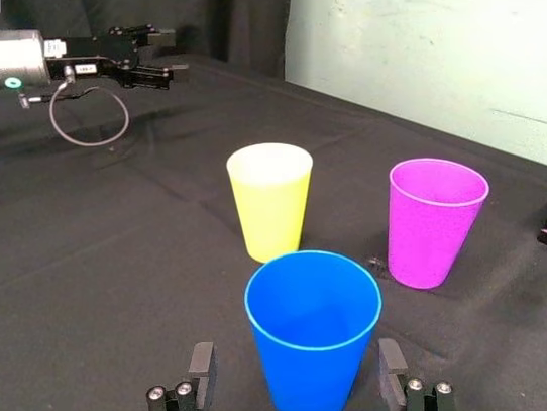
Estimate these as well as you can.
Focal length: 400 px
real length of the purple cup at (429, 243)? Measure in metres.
approximately 0.094 m

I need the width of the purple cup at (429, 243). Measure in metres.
approximately 0.053 m

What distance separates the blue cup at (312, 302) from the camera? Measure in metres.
approximately 0.229 m

